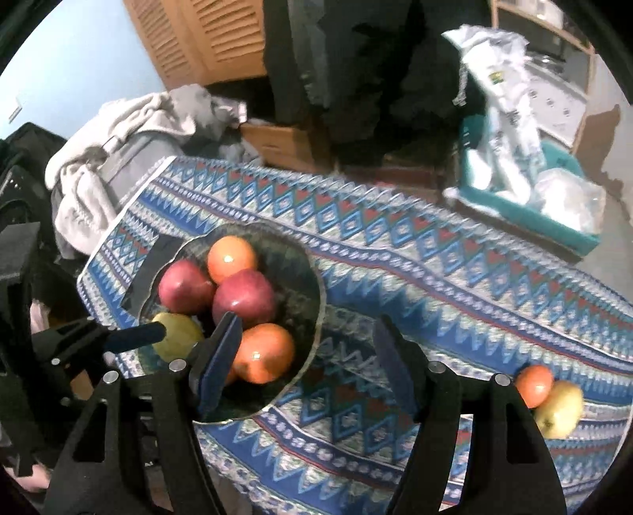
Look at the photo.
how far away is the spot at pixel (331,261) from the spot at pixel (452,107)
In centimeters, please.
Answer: approx 39.4 centimeters
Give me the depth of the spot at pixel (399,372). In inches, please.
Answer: About 3.0 inches.
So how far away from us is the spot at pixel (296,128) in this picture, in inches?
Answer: Maybe 27.9 inches.
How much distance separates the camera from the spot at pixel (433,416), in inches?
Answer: Roughly 2.0 inches.
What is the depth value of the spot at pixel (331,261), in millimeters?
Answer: I'd say 293 millimeters.
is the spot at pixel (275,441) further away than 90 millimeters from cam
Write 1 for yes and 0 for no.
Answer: 1
